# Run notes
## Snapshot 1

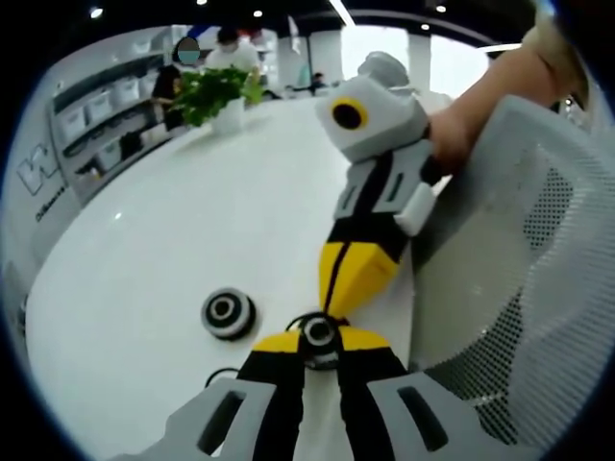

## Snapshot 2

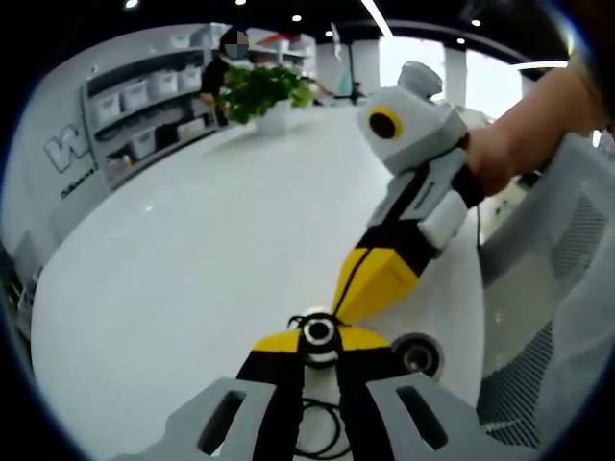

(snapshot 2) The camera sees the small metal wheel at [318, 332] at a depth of 11.8 centimeters.
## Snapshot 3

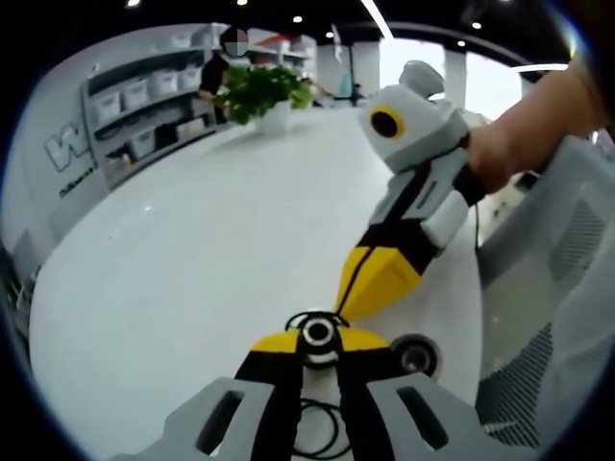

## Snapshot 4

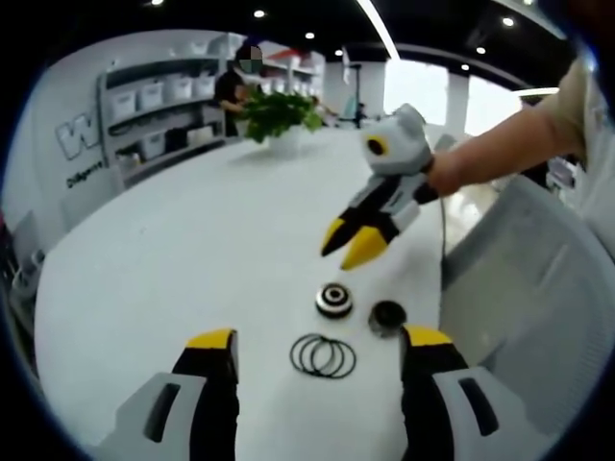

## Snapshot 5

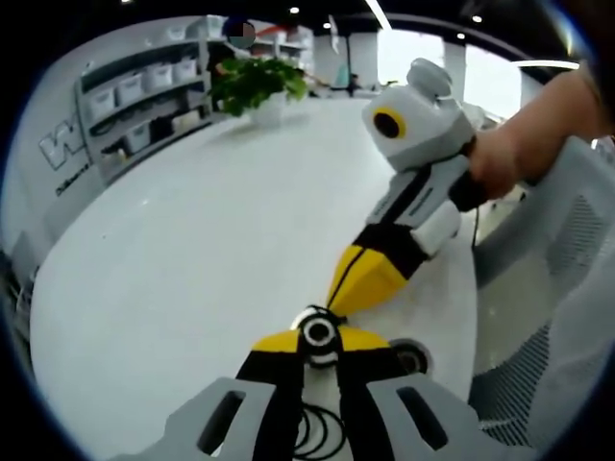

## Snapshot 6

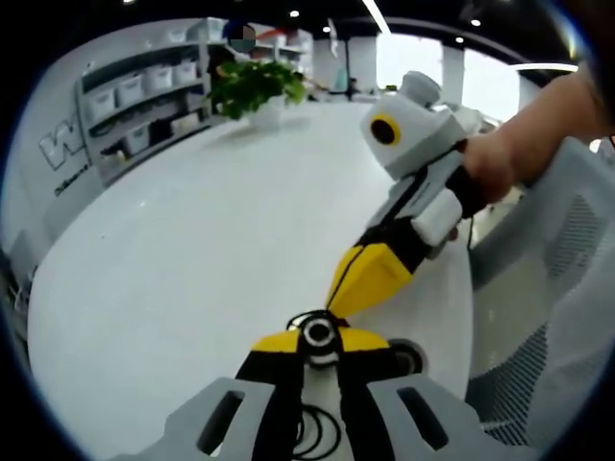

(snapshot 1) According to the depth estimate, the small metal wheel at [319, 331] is 12.6 centimeters from the camera.
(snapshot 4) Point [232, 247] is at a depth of 31.9 centimeters.
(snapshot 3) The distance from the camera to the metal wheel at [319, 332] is 11.7 centimeters.
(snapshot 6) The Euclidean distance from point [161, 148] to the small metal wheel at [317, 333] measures 260.3 centimeters.
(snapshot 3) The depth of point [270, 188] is 33.0 centimeters.
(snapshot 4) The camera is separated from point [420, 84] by 332.2 centimeters.
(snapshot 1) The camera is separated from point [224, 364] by 12.2 centimeters.
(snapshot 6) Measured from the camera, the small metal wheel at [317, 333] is 11.9 centimeters away.
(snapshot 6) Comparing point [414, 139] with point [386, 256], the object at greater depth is point [414, 139].
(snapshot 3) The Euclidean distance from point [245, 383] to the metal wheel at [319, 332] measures 6.5 centimeters.
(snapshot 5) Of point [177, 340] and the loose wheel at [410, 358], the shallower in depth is the loose wheel at [410, 358].
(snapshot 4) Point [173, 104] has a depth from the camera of 135.2 centimeters.
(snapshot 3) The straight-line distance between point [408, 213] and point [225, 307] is 16.4 centimeters.
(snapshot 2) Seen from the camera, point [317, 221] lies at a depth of 24.8 centimeters.
